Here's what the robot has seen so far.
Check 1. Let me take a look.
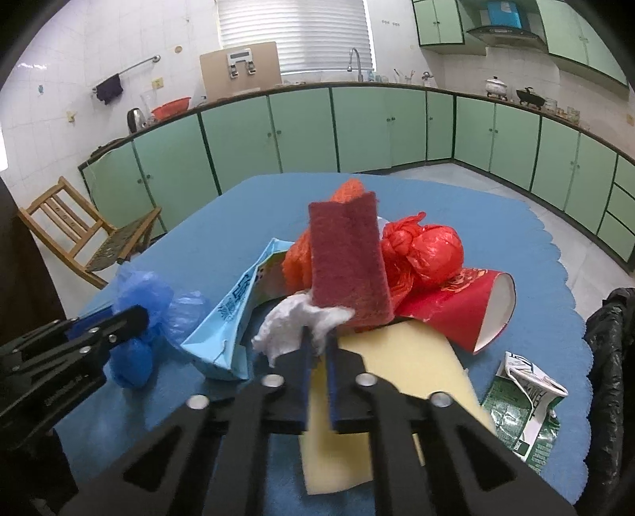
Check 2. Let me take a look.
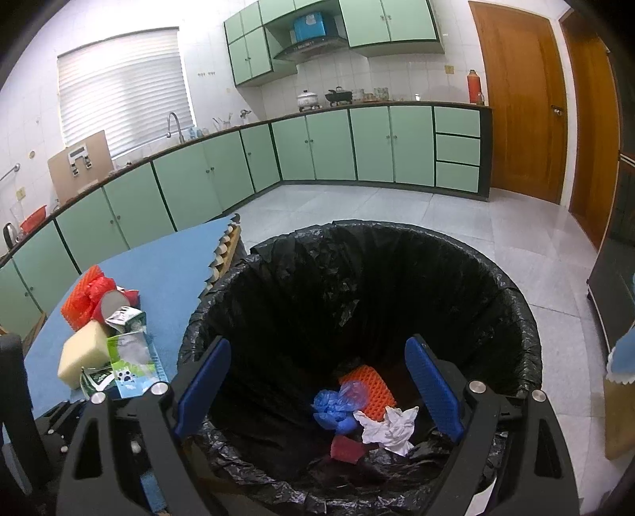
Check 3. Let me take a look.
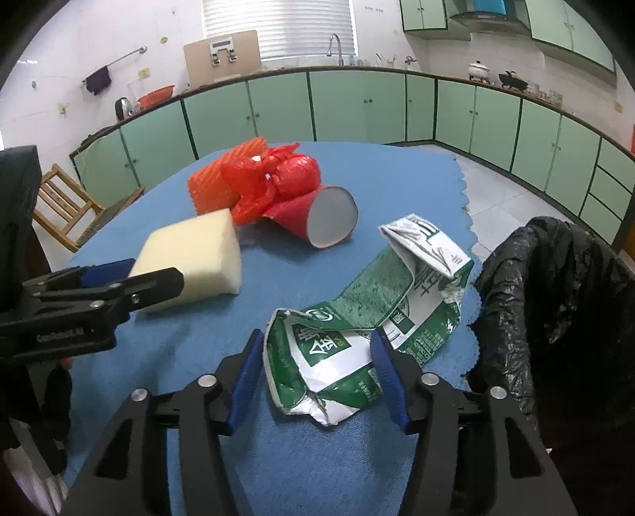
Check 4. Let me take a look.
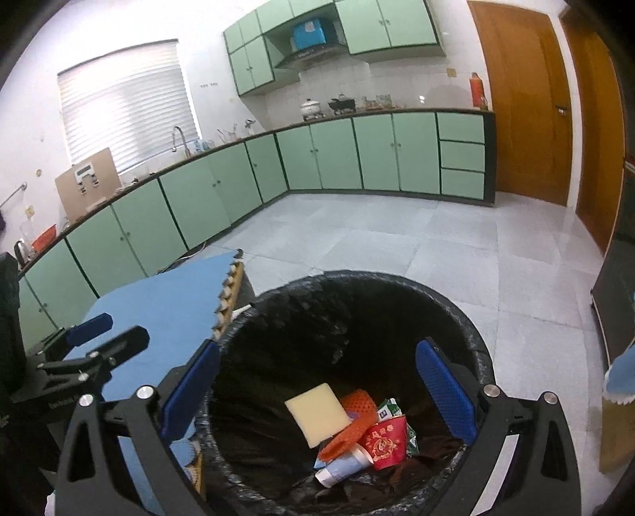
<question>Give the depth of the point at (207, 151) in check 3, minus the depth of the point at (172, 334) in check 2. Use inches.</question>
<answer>46 inches.</answer>
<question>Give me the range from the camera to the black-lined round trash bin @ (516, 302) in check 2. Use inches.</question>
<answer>Around 7 inches.</answer>
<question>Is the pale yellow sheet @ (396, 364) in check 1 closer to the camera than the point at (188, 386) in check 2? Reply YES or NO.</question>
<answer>NO.</answer>
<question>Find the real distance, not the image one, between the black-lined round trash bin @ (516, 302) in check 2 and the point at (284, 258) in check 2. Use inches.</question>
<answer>Around 11 inches.</answer>
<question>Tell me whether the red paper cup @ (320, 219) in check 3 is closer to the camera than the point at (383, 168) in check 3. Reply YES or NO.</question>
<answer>YES.</answer>
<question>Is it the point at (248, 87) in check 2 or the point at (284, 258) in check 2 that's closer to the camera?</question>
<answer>The point at (284, 258) in check 2.</answer>
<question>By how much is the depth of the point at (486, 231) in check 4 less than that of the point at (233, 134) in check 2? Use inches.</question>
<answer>25 inches.</answer>
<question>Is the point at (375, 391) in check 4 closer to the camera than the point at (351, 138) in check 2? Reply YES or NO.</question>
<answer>YES.</answer>
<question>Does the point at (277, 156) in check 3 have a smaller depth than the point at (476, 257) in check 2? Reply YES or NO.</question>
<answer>YES.</answer>
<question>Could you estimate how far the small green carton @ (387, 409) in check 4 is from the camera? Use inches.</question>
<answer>Around 15 inches.</answer>
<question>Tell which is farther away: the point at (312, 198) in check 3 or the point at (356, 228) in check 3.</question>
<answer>The point at (356, 228) in check 3.</answer>
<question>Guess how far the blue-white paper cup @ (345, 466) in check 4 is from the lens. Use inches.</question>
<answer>Around 10 inches.</answer>
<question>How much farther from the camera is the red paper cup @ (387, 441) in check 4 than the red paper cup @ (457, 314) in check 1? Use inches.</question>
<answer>7 inches.</answer>
